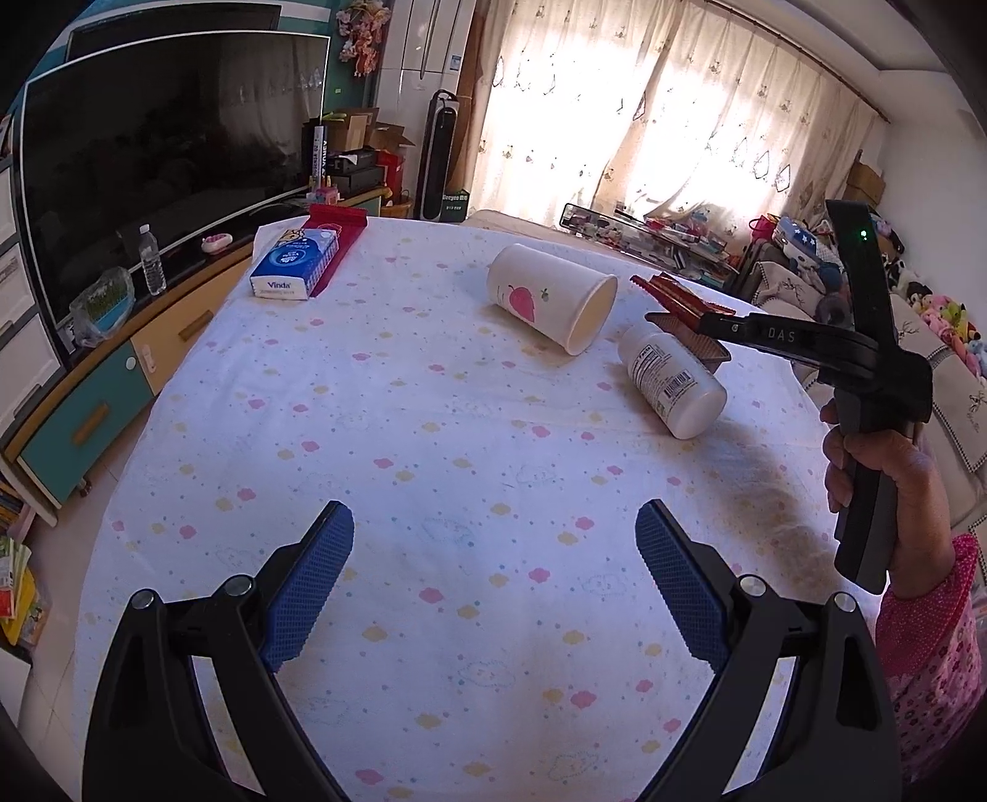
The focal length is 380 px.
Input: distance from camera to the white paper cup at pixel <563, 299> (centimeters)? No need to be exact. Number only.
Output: 25
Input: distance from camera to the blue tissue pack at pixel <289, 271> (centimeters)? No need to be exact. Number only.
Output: 26
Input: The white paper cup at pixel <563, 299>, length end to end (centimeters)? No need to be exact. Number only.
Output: 10
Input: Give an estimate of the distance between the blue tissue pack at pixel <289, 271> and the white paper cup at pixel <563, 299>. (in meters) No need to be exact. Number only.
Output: 0.21
